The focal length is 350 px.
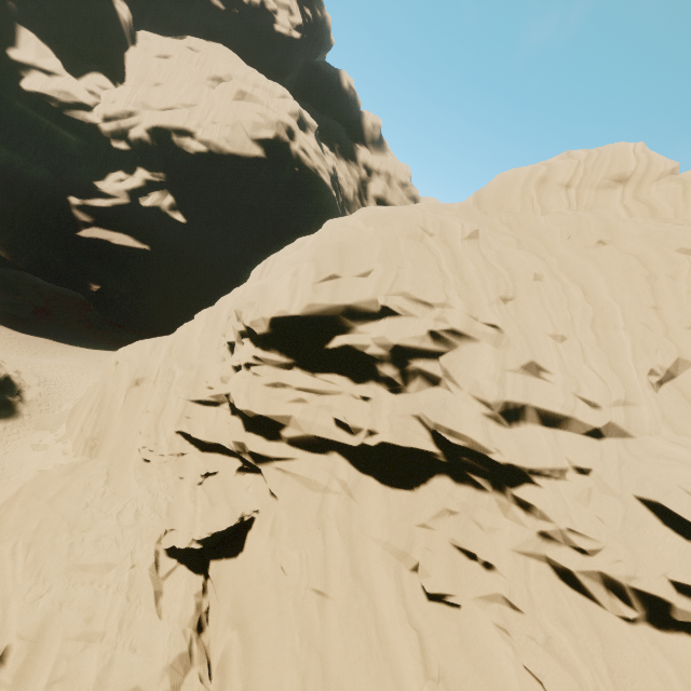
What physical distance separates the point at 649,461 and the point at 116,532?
1917 cm

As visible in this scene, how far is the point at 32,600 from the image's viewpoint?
10180 mm

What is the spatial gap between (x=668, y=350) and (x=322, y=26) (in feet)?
284

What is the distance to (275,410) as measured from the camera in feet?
50.1

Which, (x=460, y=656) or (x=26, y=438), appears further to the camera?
(x=26, y=438)

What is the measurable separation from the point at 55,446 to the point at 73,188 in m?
36.5

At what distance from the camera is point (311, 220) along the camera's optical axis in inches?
2267

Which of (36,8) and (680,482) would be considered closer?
(680,482)

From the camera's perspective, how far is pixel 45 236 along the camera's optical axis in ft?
132

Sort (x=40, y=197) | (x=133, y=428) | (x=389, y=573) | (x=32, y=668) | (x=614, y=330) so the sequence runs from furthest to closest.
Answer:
1. (x=40, y=197)
2. (x=133, y=428)
3. (x=614, y=330)
4. (x=389, y=573)
5. (x=32, y=668)

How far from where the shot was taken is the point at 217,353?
22625 millimetres

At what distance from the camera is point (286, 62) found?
63.4 m

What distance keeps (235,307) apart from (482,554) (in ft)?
49.3

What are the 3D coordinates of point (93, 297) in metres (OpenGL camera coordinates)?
(-33.27, 6.34, -45.59)

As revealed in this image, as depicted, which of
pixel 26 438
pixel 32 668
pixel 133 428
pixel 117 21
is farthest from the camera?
pixel 117 21

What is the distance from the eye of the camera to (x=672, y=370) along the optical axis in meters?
13.9

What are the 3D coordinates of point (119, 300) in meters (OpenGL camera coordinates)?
(-29.95, 5.93, -45.75)

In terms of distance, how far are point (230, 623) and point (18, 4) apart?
65557 millimetres

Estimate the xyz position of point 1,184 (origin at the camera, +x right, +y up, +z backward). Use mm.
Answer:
(-36795, 17271, -36969)

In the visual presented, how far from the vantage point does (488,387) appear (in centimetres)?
1211

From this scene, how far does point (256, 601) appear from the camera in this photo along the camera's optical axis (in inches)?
486

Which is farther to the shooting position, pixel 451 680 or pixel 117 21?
pixel 117 21

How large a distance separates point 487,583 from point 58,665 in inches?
506
